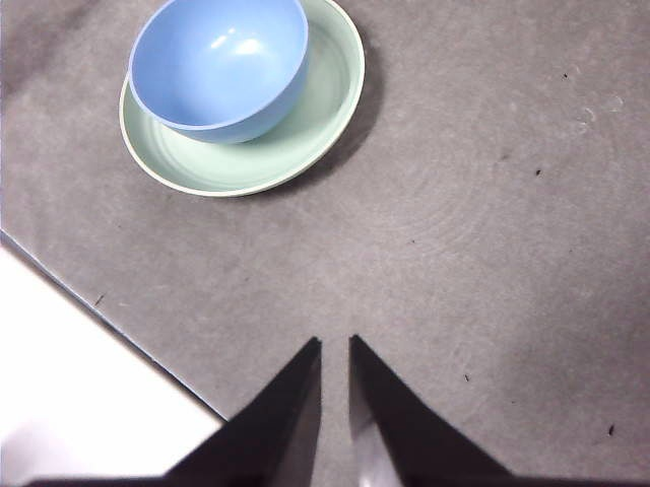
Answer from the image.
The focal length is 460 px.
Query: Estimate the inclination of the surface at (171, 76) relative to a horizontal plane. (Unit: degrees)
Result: 60
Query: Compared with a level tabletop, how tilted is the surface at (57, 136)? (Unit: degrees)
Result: 0
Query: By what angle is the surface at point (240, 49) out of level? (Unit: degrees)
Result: 25
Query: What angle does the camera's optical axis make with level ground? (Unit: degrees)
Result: 68
